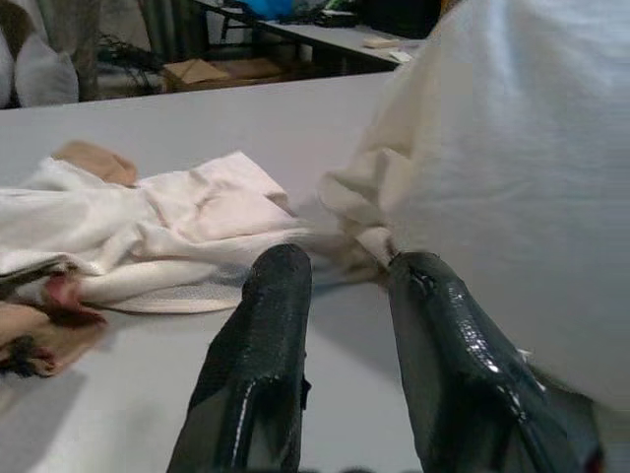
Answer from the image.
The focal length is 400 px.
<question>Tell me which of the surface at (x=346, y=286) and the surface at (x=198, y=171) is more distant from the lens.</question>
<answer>Farther: the surface at (x=198, y=171)</answer>
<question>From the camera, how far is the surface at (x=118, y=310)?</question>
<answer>The camera is 26.1 cm from the surface at (x=118, y=310).</answer>
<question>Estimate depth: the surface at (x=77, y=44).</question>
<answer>107.6 cm from the camera.</answer>
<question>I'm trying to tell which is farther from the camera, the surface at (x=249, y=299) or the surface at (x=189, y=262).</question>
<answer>I'd go with the surface at (x=189, y=262).</answer>
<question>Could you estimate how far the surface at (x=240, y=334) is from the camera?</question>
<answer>About 6.6 cm from the camera.</answer>
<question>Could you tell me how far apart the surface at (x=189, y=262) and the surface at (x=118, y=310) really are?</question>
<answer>Approximately 5.4 cm.</answer>
